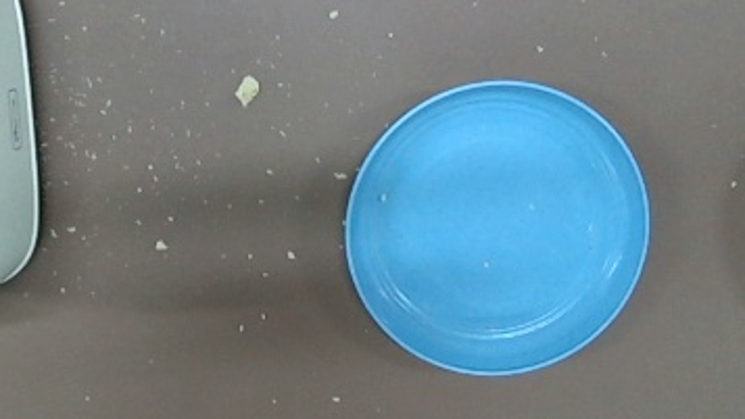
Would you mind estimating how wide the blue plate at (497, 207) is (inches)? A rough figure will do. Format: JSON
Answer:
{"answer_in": 8}
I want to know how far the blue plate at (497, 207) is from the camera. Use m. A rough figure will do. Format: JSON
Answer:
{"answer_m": 0.54}
